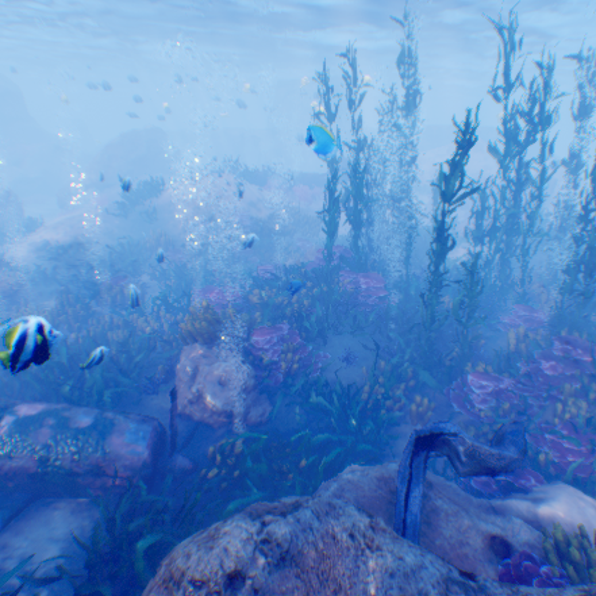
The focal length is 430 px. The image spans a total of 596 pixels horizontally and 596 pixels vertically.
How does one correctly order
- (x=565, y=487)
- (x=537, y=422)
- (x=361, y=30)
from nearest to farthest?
(x=565, y=487) < (x=537, y=422) < (x=361, y=30)

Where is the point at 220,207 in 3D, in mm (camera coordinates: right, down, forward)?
(-3666, -4405, 21558)

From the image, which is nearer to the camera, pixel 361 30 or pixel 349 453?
pixel 349 453

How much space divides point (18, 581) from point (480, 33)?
38.0 m

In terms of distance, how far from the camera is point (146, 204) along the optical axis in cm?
2290

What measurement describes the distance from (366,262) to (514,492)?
26.1 ft

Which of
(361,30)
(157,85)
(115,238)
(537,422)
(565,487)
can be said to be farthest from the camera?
(157,85)

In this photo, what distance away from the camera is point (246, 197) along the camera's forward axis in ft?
74.5

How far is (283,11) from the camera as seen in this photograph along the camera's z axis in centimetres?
2723

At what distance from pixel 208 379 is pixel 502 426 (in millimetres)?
5696

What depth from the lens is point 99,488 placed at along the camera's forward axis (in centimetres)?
733

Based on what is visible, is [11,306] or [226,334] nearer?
[226,334]

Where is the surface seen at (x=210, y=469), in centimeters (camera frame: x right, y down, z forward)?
(-162, 324, 828)

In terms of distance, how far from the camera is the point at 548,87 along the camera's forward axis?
10.6 meters

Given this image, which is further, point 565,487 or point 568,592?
point 565,487

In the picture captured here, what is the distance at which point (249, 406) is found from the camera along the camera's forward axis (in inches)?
356

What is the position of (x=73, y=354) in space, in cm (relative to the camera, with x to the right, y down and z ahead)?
(-526, 135, 1070)

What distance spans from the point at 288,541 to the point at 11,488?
213 inches

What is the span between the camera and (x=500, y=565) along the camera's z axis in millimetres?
5357

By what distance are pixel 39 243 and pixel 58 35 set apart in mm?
25989

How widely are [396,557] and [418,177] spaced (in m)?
34.0

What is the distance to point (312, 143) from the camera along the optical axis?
6419 mm

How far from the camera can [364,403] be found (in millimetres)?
9923
